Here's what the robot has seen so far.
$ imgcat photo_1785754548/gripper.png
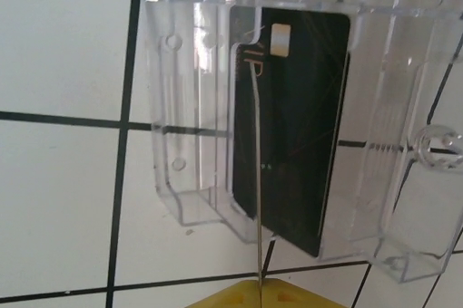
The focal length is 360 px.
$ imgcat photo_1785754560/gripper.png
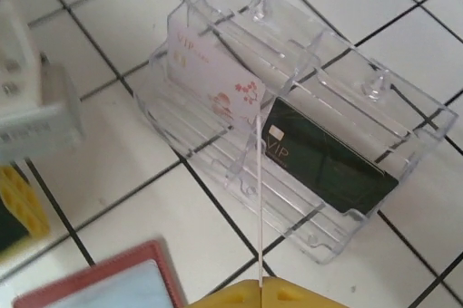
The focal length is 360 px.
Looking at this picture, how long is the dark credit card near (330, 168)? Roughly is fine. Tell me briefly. 89 mm or so.
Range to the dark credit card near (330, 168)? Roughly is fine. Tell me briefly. Approximately 231 mm.
